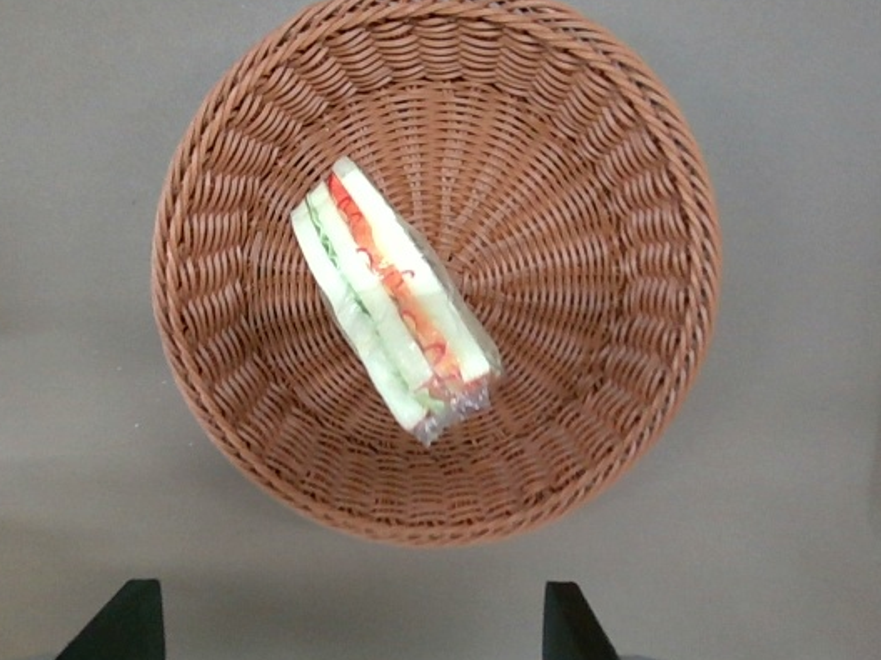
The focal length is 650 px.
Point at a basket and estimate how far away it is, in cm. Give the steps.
Pixel: (514, 132)
Opposite edges: (235, 463), (638, 60)
Span in the image = √((638 - 235)² + (463 - 60)²) = 570 px
True span ≈ 29.1 cm
Distance = focal length · true span / span in the image = 650 · 29.1 / 570 = 33.2 cm
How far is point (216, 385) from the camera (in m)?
0.36
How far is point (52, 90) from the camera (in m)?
0.36
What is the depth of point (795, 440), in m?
0.41
